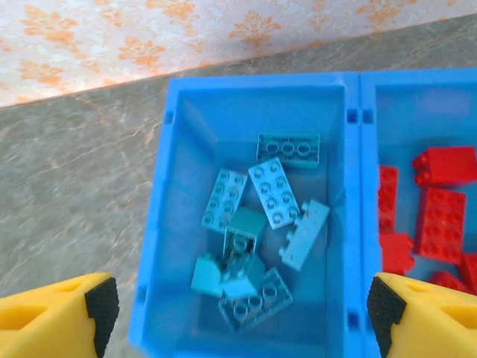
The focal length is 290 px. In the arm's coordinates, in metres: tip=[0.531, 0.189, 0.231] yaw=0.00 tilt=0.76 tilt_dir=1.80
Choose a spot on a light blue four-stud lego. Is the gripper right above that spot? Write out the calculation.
Light blue four-stud lego: pixel (229, 186)
Going straight down, the gripper lands at: (285, 269)
Offset right in the picture: about -0.054 m
Offset up in the picture: about 0.083 m
Picture right, in the arm's axes = (cos(yaw), sin(yaw)) = (cos(0.00), sin(0.00)) = (1.000, 0.000)
Picture up, in the arm's axes = (-sin(yaw), cos(yaw)) = (0.000, 1.000)
Move = offset right * picture right + offset up * picture up = -0.054 * (1.000, 0.000) + 0.083 * (0.000, 1.000) = (-0.054, 0.083) m
New position = tip + move = (0.531, 0.189) + (-0.054, 0.083) = (0.477, 0.272) m
Length of the move = sqrt((-0.054)^2 + 0.083^2) = 0.099 m
Lined up (within 0.02 m)? 0.099 >= 0.02, so no
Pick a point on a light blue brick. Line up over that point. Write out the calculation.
Light blue brick: pixel (269, 179)
Going straight down, the gripper lands at: (285, 269)
Offset right in the picture: about -0.010 m
Offset up in the picture: about 0.085 m
Picture right, in the arm's axes = (cos(yaw), sin(yaw)) = (cos(0.00), sin(0.00)) = (1.000, 0.000)
Picture up, in the arm's axes = (-sin(yaw), cos(yaw)) = (0.000, 1.000)
Move = offset right * picture right + offset up * picture up = -0.010 * (1.000, 0.000) + 0.085 * (0.000, 1.000) = (-0.010, 0.085) m
New position = tip + move = (0.531, 0.189) + (-0.010, 0.085) = (0.521, 0.274) m
Length of the move = sqrt((-0.010)^2 + 0.085^2) = 0.086 m
Already lined up (within 0.02 m)? 0.086 >= 0.02, so no
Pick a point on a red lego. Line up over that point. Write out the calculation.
Red lego: pixel (446, 165)
Going straight down, the gripper lands at: (285, 269)
Offset right in the picture: about 0.148 m
Offset up in the picture: about 0.090 m
Picture right, in the arm's axes = (cos(yaw), sin(yaw)) = (cos(0.00), sin(0.00)) = (1.000, 0.000)
Picture up, in the arm's axes = (-sin(yaw), cos(yaw)) = (0.000, 1.000)
Move = offset right * picture right + offset up * picture up = 0.148 * (1.000, 0.000) + 0.090 * (0.000, 1.000) = (0.148, 0.090) m
New position = tip + move = (0.531, 0.189) + (0.148, 0.090) = (0.679, 0.279) m
Length of the move = sqrt(0.148^2 + 0.090^2) = 0.173 m
Already lined up (within 0.02 m)? 0.173 >= 0.02, so no
